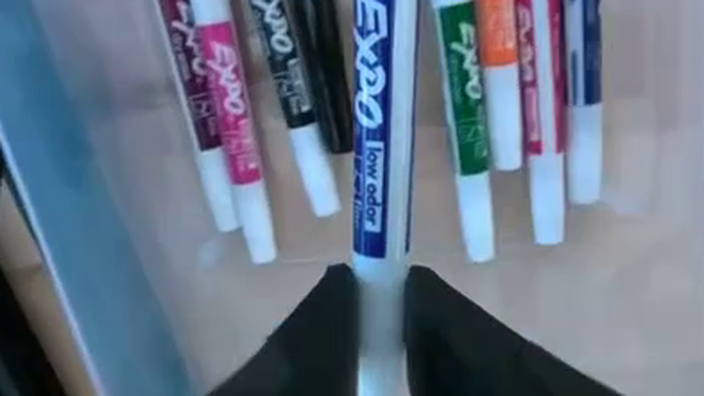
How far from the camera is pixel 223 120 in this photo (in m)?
0.175

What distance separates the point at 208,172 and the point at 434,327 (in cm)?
11.9

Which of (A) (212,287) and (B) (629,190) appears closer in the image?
(B) (629,190)

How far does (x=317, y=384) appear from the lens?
0.063 m

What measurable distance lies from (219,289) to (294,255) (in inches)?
1.31

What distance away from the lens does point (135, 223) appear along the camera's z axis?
20.5 centimetres

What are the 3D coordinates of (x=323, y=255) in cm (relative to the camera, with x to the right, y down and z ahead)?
(-1.0, 2.0, 19.8)

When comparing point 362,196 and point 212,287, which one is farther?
point 212,287

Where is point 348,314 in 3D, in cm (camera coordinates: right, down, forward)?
(-0.1, 1.7, 8.5)

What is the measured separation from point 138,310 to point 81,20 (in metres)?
0.098

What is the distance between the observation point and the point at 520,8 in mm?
156

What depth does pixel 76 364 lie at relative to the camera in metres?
0.237

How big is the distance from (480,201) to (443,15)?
5.7 cm

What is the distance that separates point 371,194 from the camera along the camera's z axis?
98 millimetres

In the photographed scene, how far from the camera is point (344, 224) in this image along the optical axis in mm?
193

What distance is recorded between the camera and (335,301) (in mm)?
88

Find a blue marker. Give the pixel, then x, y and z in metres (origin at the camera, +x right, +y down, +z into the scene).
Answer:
(375, 104), at (0.004, -0.015, 0.095)
